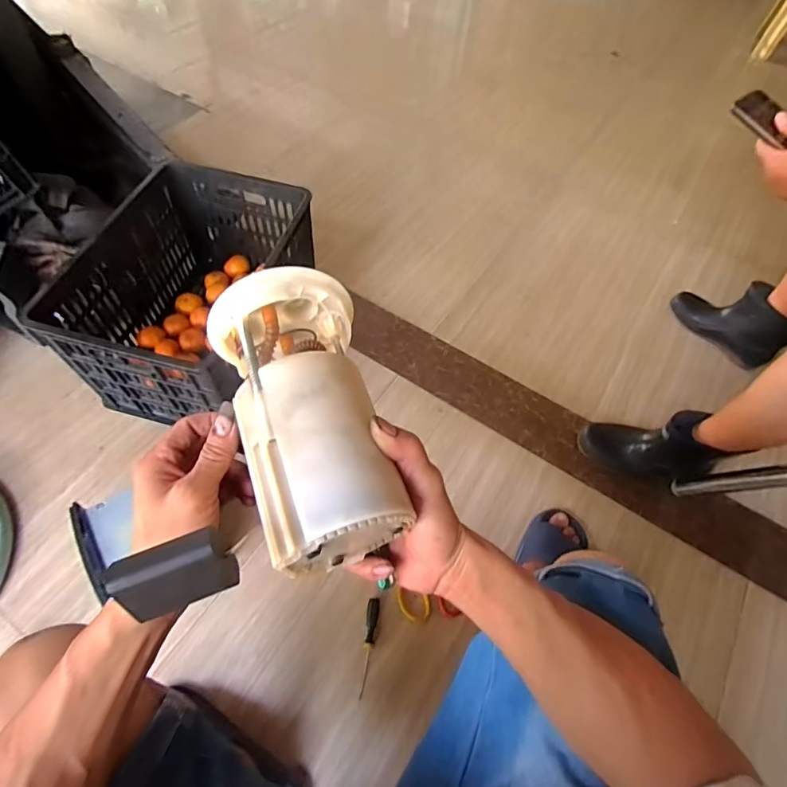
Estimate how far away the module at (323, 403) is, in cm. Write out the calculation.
Opposite edges: (262, 269), (349, 564)
True size across the line of sight ≈ 22.3 cm
Apparent size = √((349 − 262)² + (564 − 269)²) = 308 px
Focal length ≈ 450 px
Depth = focal length × true size ÷ apparent size = 450 × 22.3 ÷ 308 = 32.6 cm
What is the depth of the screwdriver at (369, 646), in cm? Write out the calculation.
Opposite edges: (373, 596), (361, 700)
True size across the line of sight ≈ 17.3 cm
Apparent size = √((373 − 361)² + (700 − 596)²) = 105 px
Depth = focal length × true size ÷ apparent size = 450 × 17.3 ÷ 105 = 74.1 cm
